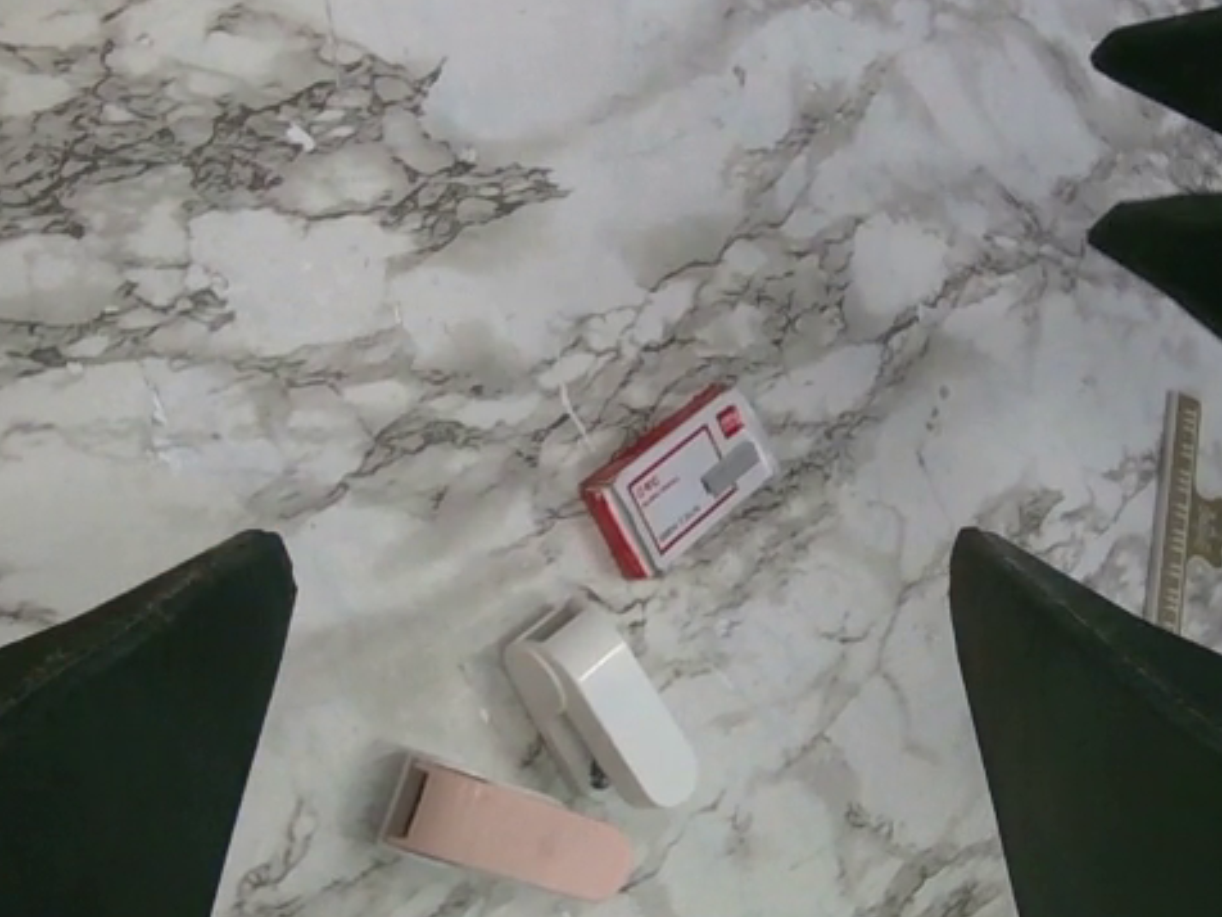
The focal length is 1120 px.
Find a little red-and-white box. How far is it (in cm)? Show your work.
Pixel: (663, 491)
Endpoints: (647, 435), (714, 526)
Span in pixels = sqrt((714 - 647)**2 + (526 - 435)**2) = 113 px
Physical span ~ 4.0 cm
Depth = focal length * physical span / span in pixels = 1120 * 4.0 / 113 = 39.6 cm
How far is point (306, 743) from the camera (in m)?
0.303
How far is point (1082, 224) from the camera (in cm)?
58.7
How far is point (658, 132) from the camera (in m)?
0.406
